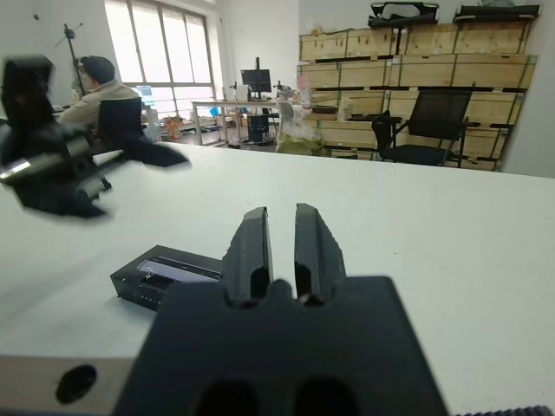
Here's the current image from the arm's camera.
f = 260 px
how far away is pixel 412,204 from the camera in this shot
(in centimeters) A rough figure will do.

41 centimeters

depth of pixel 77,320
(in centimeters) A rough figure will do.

21 centimeters

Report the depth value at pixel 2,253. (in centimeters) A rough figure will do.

30 centimeters

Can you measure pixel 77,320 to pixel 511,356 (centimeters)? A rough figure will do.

33 centimeters

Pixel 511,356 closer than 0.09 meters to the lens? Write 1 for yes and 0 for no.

0

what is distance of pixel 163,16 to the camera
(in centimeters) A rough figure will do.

384 centimeters

